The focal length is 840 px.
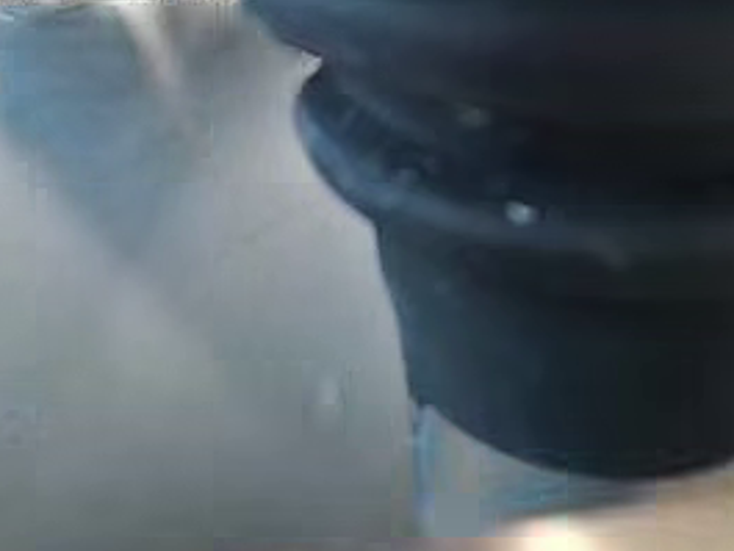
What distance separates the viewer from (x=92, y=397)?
0.061 meters

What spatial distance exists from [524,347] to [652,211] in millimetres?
13

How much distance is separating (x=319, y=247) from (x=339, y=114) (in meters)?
0.016

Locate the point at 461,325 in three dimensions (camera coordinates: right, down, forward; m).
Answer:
(0.007, 0.003, 0.063)

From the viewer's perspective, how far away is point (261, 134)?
82 mm

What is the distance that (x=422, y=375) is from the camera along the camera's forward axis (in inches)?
2.70

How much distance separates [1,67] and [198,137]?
2.5 cm

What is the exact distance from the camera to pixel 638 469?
0.229 ft

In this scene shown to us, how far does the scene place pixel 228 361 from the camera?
6.6cm

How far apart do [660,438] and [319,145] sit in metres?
0.033

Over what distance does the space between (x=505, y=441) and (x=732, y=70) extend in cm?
3.1

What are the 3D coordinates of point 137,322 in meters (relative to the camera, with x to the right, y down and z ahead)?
(-0.018, 0.004, 0.066)

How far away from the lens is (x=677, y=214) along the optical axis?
58 millimetres

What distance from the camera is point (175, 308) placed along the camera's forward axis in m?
0.068

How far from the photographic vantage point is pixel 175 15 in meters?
0.097

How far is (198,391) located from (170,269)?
0.039 ft

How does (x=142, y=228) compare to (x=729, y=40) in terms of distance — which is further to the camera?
(x=142, y=228)

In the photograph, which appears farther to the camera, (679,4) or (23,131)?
(23,131)

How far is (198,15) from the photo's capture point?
0.322 ft

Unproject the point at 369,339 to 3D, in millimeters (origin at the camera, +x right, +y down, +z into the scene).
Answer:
(0, 5, 71)
